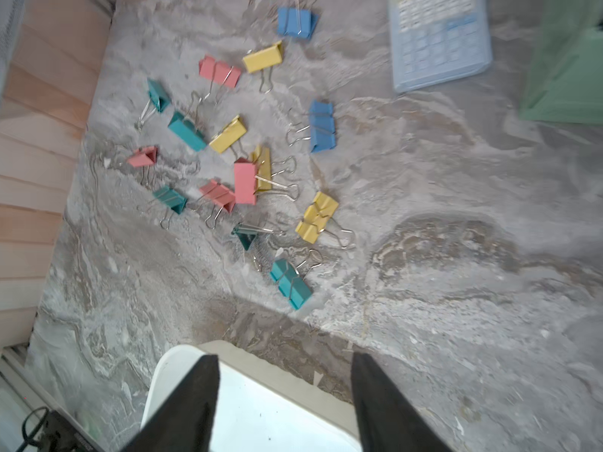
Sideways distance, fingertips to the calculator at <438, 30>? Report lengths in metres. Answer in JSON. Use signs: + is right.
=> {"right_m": 0.145}
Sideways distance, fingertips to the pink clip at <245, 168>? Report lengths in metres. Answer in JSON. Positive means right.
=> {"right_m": -0.052}
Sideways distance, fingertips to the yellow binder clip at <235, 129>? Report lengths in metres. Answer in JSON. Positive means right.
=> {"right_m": -0.073}
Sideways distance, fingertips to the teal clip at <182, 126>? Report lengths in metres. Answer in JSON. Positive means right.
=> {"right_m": -0.147}
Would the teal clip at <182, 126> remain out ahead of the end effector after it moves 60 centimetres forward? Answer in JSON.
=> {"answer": false}
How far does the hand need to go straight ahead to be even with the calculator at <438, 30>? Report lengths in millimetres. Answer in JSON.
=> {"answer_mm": 235}
